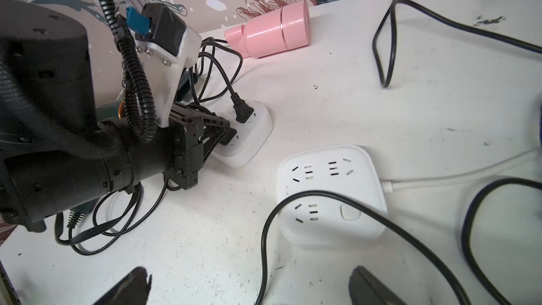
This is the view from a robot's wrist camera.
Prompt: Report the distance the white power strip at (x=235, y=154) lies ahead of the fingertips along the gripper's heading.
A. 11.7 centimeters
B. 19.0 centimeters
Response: B.

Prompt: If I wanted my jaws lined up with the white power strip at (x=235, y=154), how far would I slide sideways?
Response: left by 2.0 centimeters

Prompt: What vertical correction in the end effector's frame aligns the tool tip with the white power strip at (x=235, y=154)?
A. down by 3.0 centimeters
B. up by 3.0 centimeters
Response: A.

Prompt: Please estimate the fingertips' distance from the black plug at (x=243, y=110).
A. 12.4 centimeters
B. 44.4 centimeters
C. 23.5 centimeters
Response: C.

